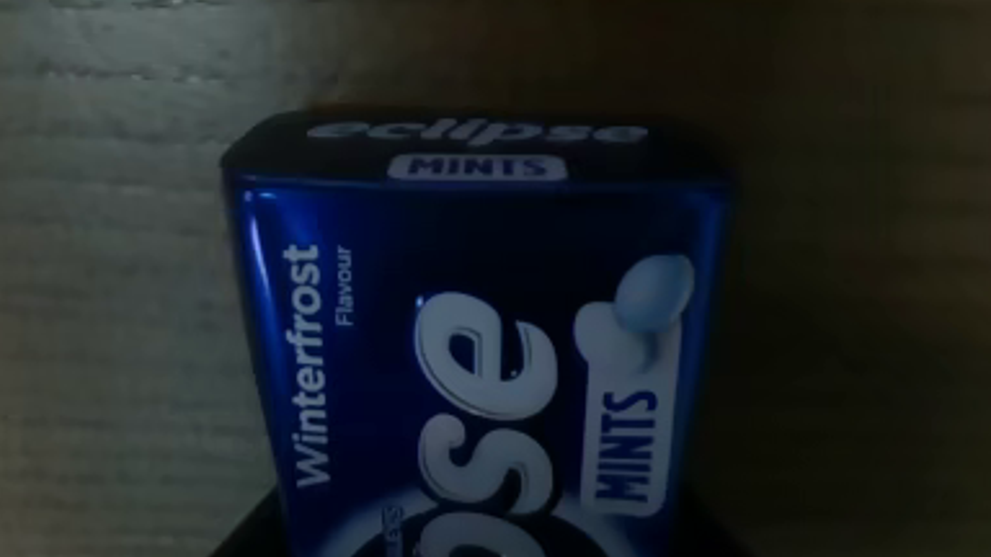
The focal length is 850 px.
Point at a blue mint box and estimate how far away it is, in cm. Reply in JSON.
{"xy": [478, 398], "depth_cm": 6.3}
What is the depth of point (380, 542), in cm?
6.7
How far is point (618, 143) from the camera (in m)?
0.072
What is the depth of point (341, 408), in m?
0.064
